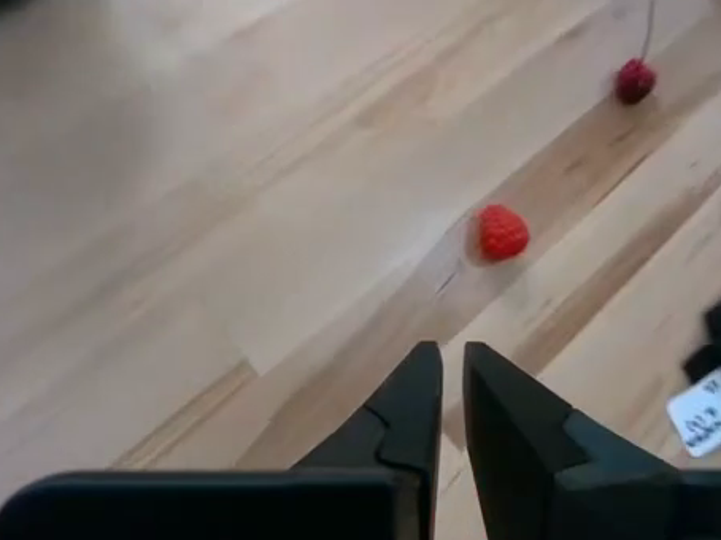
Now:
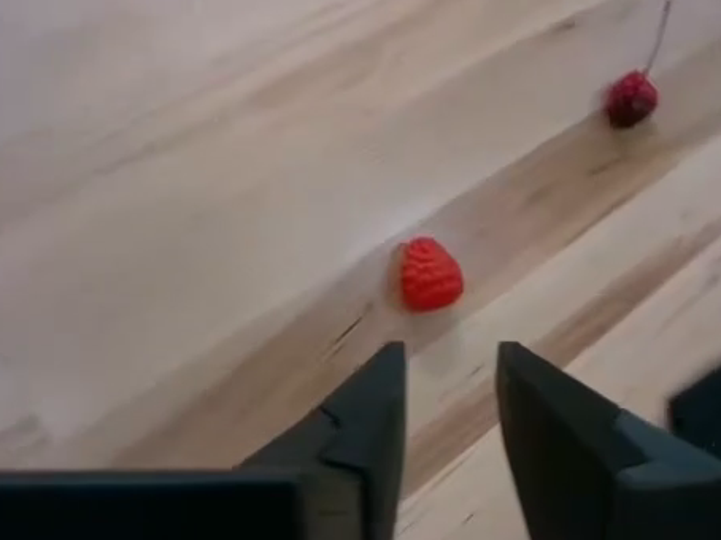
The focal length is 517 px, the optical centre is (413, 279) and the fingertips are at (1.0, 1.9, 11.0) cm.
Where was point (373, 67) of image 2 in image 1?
[433, 89]
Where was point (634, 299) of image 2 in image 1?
[663, 237]
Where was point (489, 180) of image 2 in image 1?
[534, 158]
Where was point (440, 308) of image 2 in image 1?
[512, 258]
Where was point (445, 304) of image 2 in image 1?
[515, 254]
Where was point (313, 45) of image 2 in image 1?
[388, 79]
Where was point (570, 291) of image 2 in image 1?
[611, 235]
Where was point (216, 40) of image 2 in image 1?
[320, 85]
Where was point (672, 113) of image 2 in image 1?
[670, 87]
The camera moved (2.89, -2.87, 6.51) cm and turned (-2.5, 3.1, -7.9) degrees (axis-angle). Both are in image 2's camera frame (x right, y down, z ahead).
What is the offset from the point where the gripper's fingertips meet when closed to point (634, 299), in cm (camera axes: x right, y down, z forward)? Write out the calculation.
In image 1: (663, 237)
Lens distortion: small
Without the rotation = (663, 237) rotated by (2.5, -3.1, 7.9) degrees = (635, 248)
Shift in y = 248 - 299 = -51 px
Pixels from centre = 248 - 279 = -31 px
Depth = (focal length × move down - pixels from centre × move ahead) / shift = (517 × (-2.87) - (-31) × 6.51) / (-51) = (-1483.79 - (-201.81)) / (-51) = -1281.98 / (-51) = 25.1 cm
Right of the camera = (x - centre x) × depth / focal length = (634 - 413) × 25.1 / 517 = 10.7 cm
Down from the camera = (y - centre y) × depth / focal length = (299 - 279) × 25.1 / 517 = 1.0 cm
From the fingertips = (right, down, depth) - fingertips = (10.7, 1.0, 25.1) - (1.0, 1.9, 11.0) = (9.7, -0.9, 14.1) cm
If I closed now, would that point be between the fingertips? no
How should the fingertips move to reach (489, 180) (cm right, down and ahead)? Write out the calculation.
In image 1: (534, 158)
Lens distortion: small
Without the rotation = (534, 158) rotated by (2.5, -3.1, 7.9) degrees = (523, 152)
Shift in x = 523 - 489 = 34 px
Pixels from centre = 523 - 413 = 110 px
Depth = (focal length × move right - pixels from centre × move ahead) / shift = (517 × 2.89 - 110 × 6.51) / 34 = (1494.13 - 716.1) / 34 = 778.03 / 34 = 22.9 cm
Right of the camera = (x - centre x) × depth / focal length = (489 - 413) × 22.9 / 517 = 3.4 cm
Down from the camera = (y - centre y) × depth / focal length = (180 - 279) × 22.9 / 517 = -4.4 cm
From the fingertips = (right, down, depth) - fingertips = (3.4, -4.4, 22.9) - (1.0, 1.9, 11.0) = (2.4, -6.3, 11.9) cm
If I closed now, would that point be between the fingertips? no
